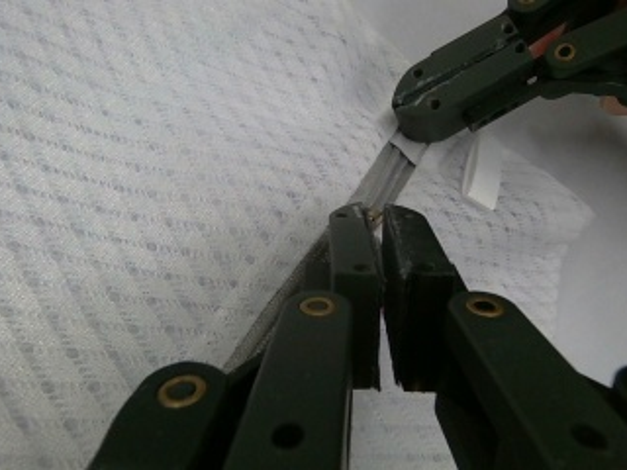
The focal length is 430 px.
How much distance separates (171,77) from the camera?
0.377 feet

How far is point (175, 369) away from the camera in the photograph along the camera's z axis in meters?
0.062

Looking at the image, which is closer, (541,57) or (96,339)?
(96,339)

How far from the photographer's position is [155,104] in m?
0.110

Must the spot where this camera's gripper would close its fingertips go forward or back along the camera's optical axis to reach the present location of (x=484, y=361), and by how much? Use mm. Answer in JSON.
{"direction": "back", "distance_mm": 54}

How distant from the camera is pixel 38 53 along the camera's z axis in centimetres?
10.2

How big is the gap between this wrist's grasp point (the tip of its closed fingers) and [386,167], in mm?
36

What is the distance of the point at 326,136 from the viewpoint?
0.425 ft

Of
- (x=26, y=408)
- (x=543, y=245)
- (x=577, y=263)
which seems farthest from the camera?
(x=577, y=263)

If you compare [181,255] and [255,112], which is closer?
[181,255]

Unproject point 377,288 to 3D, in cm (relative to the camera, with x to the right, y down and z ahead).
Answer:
(1.2, 1.0, 7.8)

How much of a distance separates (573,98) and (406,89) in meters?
0.122

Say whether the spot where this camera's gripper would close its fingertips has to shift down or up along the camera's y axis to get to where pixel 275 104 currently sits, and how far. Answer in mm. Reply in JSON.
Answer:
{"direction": "up", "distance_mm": 40}

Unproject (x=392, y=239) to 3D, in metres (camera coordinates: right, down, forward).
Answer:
(0.016, 0.001, 0.087)

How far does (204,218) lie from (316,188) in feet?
0.109

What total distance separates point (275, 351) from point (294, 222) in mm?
59

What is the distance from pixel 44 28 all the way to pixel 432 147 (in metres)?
0.115

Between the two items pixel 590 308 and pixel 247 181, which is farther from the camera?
pixel 590 308

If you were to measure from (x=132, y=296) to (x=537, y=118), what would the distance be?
0.175 meters

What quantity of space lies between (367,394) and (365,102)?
9.0cm

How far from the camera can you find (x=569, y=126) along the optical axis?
0.190m

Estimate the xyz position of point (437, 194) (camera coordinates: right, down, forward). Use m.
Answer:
(0.042, -0.013, 0.141)

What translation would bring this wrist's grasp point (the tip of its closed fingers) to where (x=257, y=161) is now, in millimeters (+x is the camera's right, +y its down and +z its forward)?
(-30, -22, 7)

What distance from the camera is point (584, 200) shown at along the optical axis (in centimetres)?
18.1

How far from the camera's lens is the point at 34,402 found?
8.2 cm

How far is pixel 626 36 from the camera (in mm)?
105

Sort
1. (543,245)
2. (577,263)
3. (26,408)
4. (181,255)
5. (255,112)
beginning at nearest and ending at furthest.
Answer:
(26,408), (181,255), (255,112), (543,245), (577,263)
